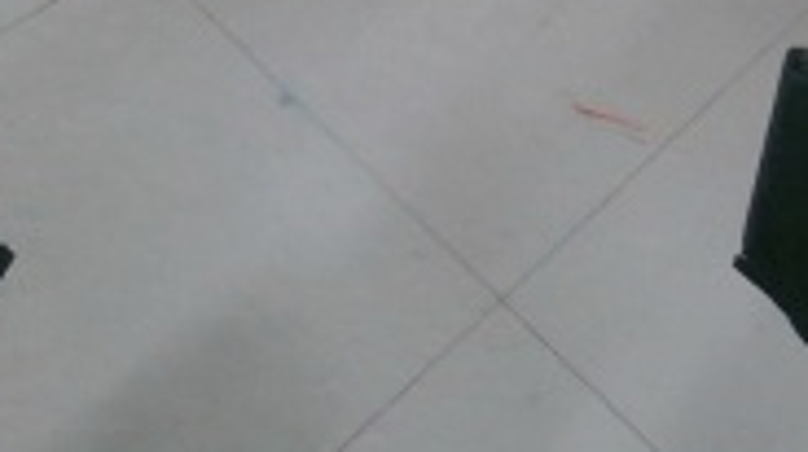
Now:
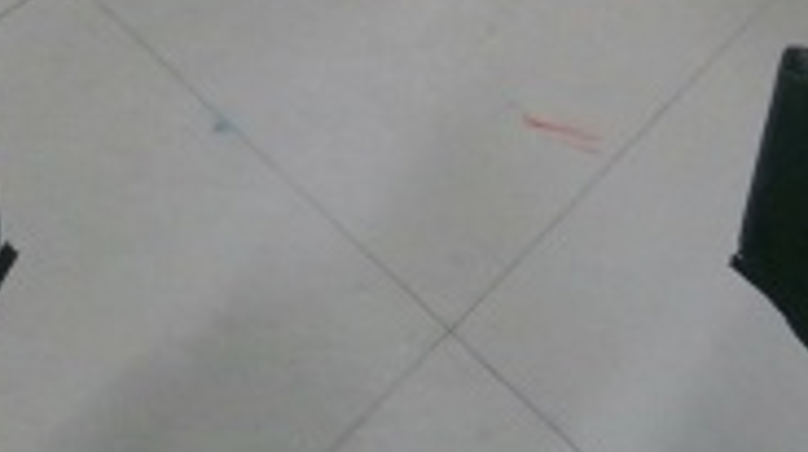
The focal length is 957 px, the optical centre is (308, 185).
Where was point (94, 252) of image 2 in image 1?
[163, 210]
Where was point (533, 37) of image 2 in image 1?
[583, 31]
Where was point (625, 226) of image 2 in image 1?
[669, 211]
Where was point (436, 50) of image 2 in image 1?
[491, 39]
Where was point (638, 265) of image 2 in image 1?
[681, 248]
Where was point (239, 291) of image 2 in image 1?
[300, 253]
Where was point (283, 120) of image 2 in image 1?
[344, 97]
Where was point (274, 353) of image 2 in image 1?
[333, 312]
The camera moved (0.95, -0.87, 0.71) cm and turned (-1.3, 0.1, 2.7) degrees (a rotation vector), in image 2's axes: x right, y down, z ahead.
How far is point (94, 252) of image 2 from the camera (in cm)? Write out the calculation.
Same point in image 1: (163, 210)
Lens distortion: small
Without the rotation = (163, 210) rotated by (1.3, -0.1, -2.7) degrees = (162, 195)
Shift in x = 162 - 94 = 68 px
Pixels from centre = 162 - 308 = -146 px
Depth = (focal length · move right - pixels from centre · move ahead) / shift = (957 · 0.95 - (-146) · 0.71) / 68 = (909.15 - (-103.66)) / 68 = 1012.81 / 68 = 14.9 cm
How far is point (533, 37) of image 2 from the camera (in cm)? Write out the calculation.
Same point in image 1: (583, 31)
Lens distortion: small
Without the rotation = (583, 31) rotated by (1.3, -0.1, -2.7) degrees = (574, -4)
Shift in x = 574 - 533 = 41 px
Pixels from centre = 574 - 308 = 266 px
Depth = (focal length · move right - pixels from centre · move ahead) / shift = (957 · 0.95 - 266 · 0.71) / 41 = (909.15 - 188.86) / 41 = 720.29 / 41 = 17.6 cm
